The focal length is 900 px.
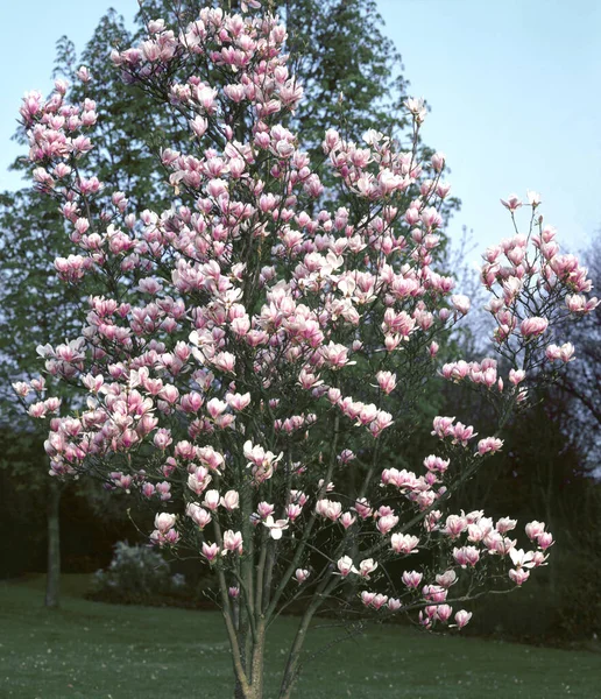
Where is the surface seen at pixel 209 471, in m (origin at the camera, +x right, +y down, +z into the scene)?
(-0.46, 0.61, 4.49)

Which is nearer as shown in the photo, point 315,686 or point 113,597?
point 315,686

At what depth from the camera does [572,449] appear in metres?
23.8

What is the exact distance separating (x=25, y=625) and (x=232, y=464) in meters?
15.2

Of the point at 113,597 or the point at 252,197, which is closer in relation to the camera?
the point at 252,197

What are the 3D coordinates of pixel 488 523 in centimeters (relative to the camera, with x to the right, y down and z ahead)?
(94, 87, 448)

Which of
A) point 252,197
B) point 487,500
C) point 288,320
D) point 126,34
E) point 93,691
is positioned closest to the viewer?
point 288,320

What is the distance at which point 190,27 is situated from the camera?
5.34 meters

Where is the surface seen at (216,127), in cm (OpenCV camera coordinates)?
(-51, -134, 543)

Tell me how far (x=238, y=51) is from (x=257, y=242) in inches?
43.1

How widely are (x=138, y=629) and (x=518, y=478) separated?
11636 mm

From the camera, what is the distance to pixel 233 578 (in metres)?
5.78

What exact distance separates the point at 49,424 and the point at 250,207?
1678mm

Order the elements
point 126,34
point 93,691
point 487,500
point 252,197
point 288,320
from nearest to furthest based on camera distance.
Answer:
point 288,320 → point 252,197 → point 93,691 → point 126,34 → point 487,500

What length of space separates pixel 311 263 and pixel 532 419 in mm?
19908

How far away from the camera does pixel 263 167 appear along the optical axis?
18.8ft

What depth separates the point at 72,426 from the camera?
15.0ft

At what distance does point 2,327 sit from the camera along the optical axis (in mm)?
18094

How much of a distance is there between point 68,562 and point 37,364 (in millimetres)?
14018

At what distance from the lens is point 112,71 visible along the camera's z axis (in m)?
17.8

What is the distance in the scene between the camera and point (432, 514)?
5.32m

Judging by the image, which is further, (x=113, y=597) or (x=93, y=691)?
(x=113, y=597)

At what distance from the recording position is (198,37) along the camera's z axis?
17.4 feet
